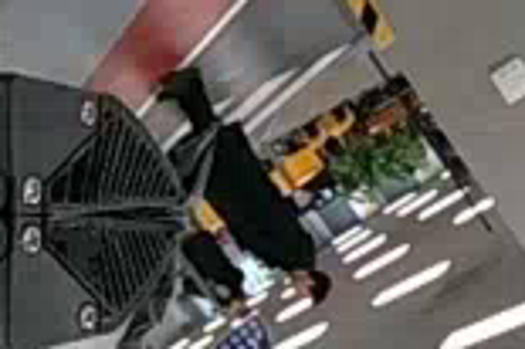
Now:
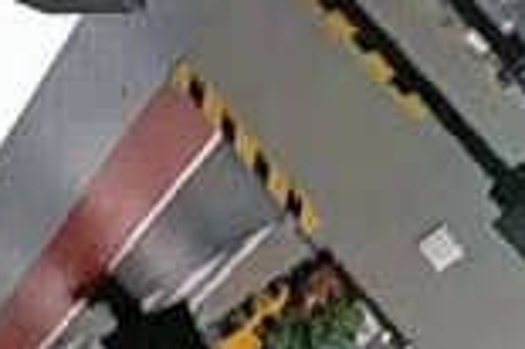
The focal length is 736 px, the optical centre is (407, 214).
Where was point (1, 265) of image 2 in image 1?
[79, 51]
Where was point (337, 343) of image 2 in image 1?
[396, 175]
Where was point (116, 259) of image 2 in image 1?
[188, 59]
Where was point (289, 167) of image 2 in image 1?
out of view
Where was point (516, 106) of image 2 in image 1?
out of view
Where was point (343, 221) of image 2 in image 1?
[418, 41]
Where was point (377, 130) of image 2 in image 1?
out of view
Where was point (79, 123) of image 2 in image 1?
out of view
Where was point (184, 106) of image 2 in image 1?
out of view
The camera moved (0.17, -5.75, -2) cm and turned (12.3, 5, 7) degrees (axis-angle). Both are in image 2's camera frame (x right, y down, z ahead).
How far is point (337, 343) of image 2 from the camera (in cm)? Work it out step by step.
Same point in image 1: (396, 175)
Lens distortion: small
Without the rotation = (396, 175) rotated by (-12.3, -5, -7) degrees = (336, 340)
Parallax in y = 340 - 343 = -3 px, too small to triangulate
Estimated depth ≈ 1042.9 cm
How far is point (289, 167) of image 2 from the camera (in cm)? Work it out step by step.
Same point in image 1: out of view, so can't triangulate
Estimated depth ≈ 266.1 cm
